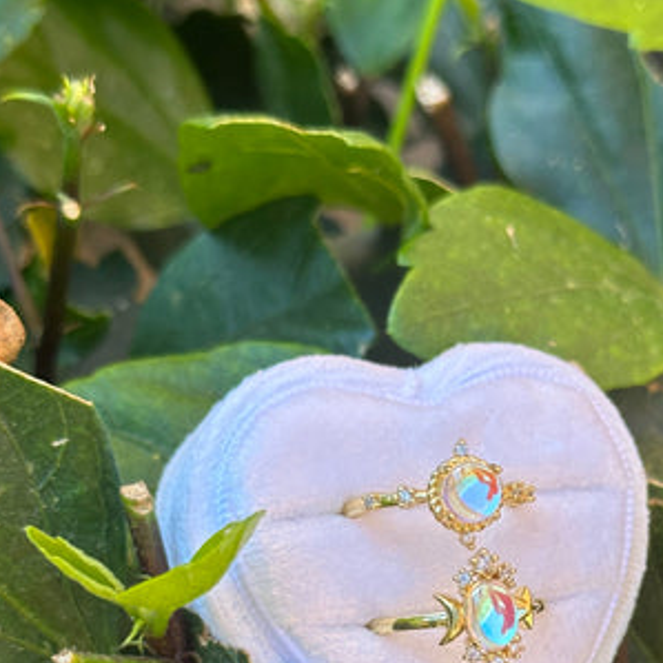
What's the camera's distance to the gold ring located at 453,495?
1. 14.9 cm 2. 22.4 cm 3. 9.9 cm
2
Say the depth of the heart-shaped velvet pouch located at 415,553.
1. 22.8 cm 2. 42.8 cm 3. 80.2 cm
1
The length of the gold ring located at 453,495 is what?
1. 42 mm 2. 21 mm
2
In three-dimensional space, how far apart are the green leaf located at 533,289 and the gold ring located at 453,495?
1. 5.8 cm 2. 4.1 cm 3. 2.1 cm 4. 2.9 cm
2
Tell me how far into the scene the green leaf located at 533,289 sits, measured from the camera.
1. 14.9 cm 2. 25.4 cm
2
